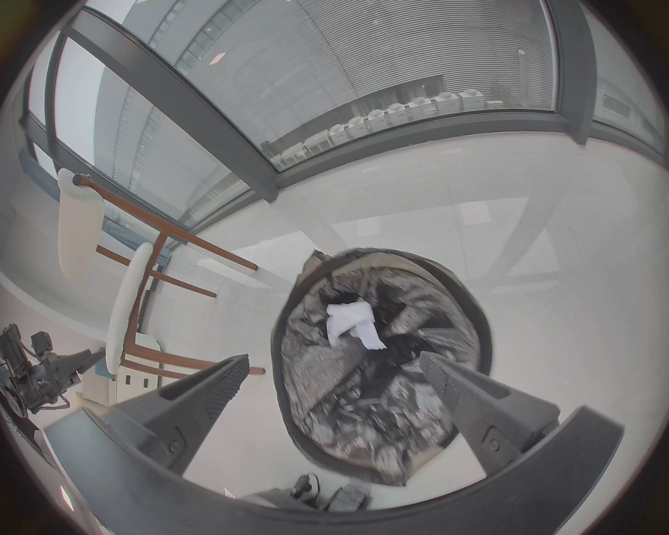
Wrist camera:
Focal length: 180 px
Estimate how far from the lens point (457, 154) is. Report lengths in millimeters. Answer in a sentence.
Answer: The estimated depth of point (457, 154) from the camera is 469 millimeters.
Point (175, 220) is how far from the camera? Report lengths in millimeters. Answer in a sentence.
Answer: Point (175, 220) sits 1354 millimeters from the camera.
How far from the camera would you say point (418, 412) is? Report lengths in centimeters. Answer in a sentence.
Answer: Point (418, 412) lies at roughly 12.6 centimeters from the camera.
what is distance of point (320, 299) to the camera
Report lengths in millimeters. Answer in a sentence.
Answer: The range from the camera to point (320, 299) is 225 millimeters.
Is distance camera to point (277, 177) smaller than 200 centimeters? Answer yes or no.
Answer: Yes
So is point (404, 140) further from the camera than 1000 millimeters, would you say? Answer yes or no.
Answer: No
